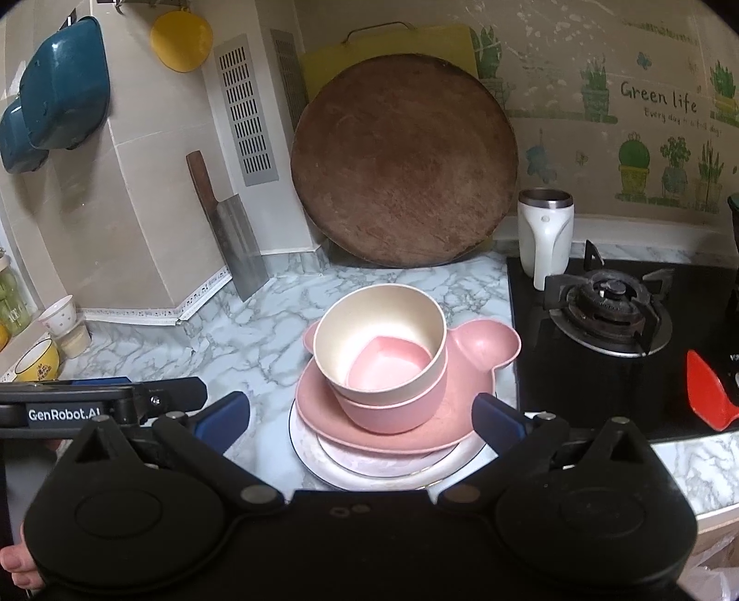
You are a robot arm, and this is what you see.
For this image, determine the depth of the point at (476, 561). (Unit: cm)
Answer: 4.1 cm.
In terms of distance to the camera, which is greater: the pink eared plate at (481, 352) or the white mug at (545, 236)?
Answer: The white mug.
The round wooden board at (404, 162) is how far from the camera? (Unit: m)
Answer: 0.519 m.
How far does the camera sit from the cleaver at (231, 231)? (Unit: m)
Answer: 0.616 m.
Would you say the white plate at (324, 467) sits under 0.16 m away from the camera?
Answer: Nope.
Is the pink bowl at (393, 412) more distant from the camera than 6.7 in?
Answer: Yep.
